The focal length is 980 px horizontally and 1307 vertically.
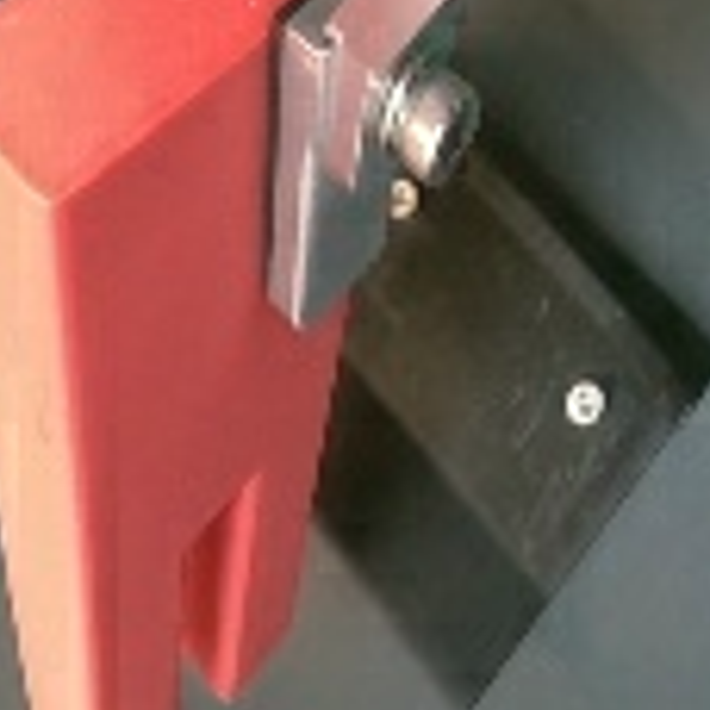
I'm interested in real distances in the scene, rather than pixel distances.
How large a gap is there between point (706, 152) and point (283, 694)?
20.5cm

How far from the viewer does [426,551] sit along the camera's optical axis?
0.32 metres

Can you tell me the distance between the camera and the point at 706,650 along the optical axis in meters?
0.31

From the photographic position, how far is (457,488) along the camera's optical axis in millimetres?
331

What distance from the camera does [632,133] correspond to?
12.15 inches

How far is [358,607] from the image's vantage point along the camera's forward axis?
35.9 centimetres

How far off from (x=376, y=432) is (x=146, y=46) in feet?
0.75

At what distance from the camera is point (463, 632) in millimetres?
313

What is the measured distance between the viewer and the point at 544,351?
316mm

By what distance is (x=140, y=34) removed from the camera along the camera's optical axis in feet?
0.37

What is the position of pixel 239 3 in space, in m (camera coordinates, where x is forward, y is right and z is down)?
(0.117, -0.014, -0.032)

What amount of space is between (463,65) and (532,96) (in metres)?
0.02

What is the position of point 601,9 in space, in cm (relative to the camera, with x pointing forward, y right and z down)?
(30.9, 7.3, -7.8)

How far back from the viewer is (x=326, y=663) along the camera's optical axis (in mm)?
365

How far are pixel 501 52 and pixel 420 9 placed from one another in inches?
8.45

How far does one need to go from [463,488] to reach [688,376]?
0.283 feet

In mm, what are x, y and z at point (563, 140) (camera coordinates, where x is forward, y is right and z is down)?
(316, 63, -50)

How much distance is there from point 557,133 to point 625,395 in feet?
0.21
